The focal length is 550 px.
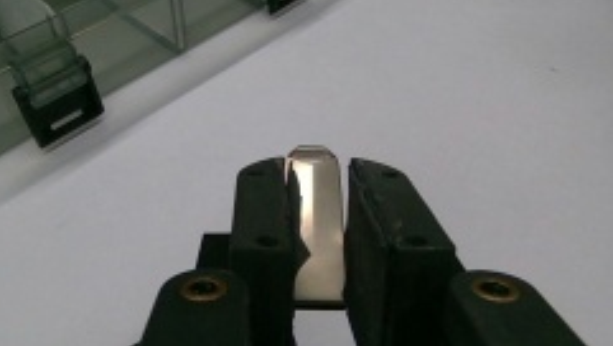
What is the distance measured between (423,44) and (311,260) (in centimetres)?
17.5

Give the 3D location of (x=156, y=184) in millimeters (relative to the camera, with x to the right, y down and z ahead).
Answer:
(-52, 4, 187)

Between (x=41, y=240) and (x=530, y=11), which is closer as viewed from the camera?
(x=41, y=240)

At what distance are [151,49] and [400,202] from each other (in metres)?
0.158

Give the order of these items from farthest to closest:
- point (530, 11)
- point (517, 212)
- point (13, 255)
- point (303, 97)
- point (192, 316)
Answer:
1. point (530, 11)
2. point (303, 97)
3. point (517, 212)
4. point (13, 255)
5. point (192, 316)

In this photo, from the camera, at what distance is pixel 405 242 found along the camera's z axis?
0.264 ft

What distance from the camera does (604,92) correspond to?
0.764ft

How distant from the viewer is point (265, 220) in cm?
8.6

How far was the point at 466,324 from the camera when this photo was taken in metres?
0.069

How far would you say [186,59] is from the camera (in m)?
0.233

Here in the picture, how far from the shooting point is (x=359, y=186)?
0.322 feet

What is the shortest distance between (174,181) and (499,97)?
13.3 centimetres

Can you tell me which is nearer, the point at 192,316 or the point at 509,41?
the point at 192,316

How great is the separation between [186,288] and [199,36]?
18.4 cm

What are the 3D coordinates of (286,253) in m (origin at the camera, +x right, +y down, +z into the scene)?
(-0.003, 0.011, 0.077)

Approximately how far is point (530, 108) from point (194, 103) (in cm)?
13.2

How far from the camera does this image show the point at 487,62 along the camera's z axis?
242mm

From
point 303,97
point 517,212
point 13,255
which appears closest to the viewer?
point 13,255

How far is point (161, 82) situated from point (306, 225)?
0.144m

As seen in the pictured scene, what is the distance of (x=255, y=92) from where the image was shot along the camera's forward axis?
0.221 meters

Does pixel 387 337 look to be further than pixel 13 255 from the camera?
No

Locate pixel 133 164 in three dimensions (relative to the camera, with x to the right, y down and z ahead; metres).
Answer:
(-0.061, -0.003, 0.192)

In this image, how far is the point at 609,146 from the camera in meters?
0.212
